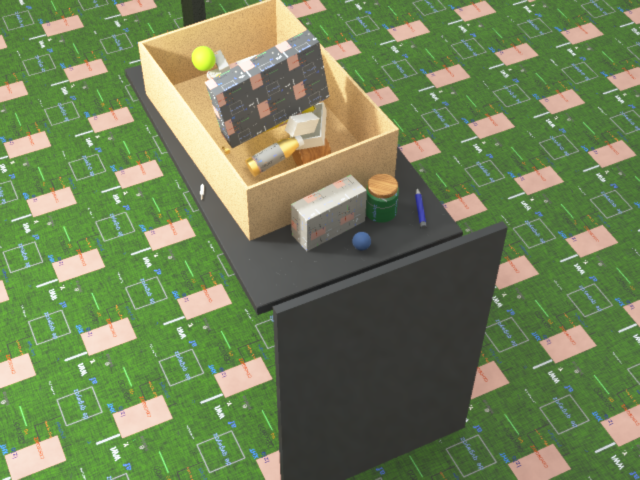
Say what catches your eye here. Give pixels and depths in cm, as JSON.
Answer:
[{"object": "ball", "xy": [361, 241], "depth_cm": 233.8}]

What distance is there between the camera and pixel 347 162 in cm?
237.7

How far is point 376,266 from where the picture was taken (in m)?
2.351

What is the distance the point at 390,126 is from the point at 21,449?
1.343 metres

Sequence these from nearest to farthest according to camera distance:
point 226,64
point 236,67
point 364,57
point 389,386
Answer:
point 236,67 < point 389,386 < point 226,64 < point 364,57

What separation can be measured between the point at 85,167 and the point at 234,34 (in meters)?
1.010

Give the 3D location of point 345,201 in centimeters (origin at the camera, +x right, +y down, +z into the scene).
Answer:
(5.8, -8.8, 232.8)

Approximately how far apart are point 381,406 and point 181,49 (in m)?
1.056

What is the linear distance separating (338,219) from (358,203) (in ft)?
0.196

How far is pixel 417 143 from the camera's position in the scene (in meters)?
3.602

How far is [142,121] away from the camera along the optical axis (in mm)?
3668

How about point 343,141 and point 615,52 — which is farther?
point 615,52

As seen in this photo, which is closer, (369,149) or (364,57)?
(369,149)

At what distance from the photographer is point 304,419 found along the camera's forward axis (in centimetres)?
241.0

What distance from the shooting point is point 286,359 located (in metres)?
2.194

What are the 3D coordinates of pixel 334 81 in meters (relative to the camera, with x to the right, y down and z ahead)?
(0.037, -0.402, 2.595)

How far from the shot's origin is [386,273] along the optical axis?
7.006 ft

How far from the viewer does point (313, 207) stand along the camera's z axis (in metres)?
2.312
